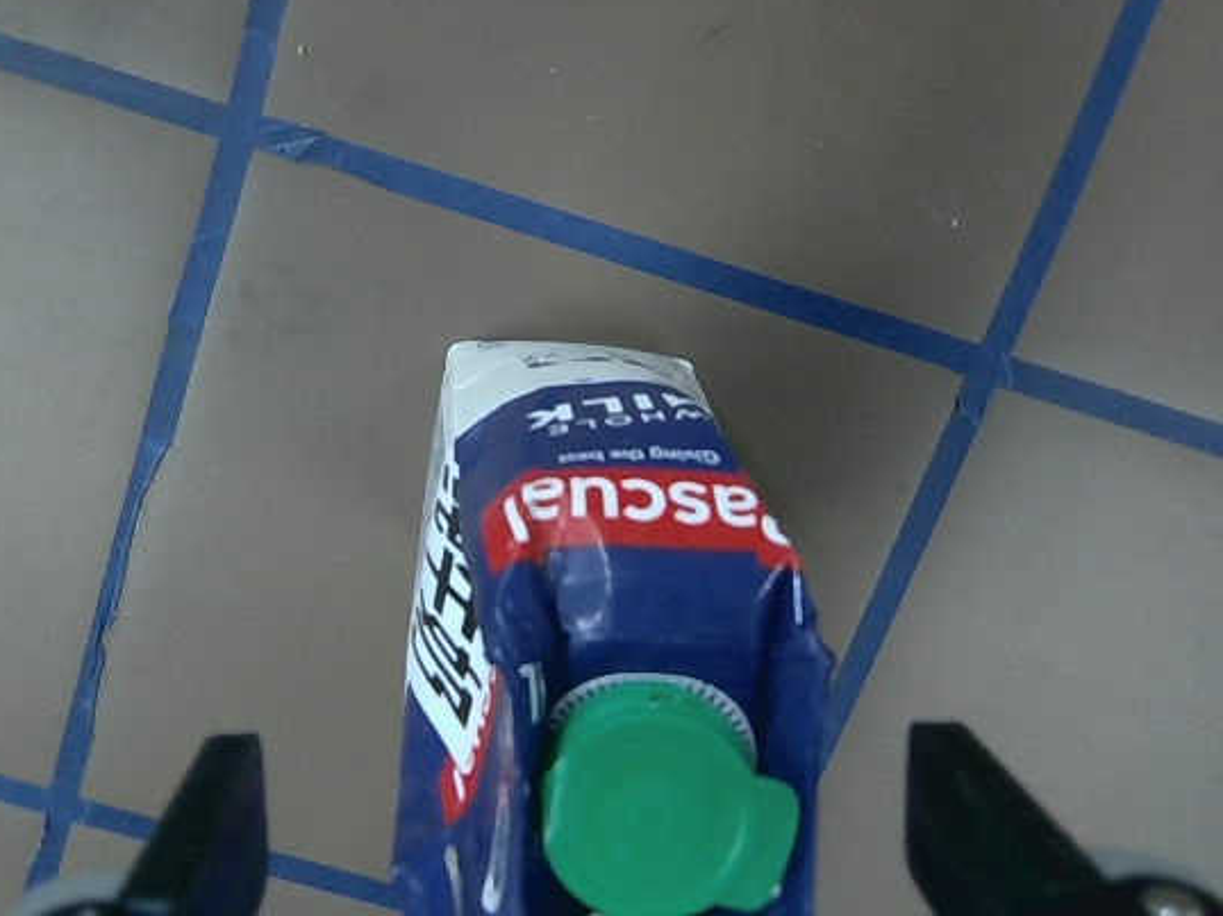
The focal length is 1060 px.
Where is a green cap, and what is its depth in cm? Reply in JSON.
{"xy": [660, 826], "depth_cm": 14.1}
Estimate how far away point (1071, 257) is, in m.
0.309
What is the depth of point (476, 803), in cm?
17.9
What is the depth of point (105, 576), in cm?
33.7
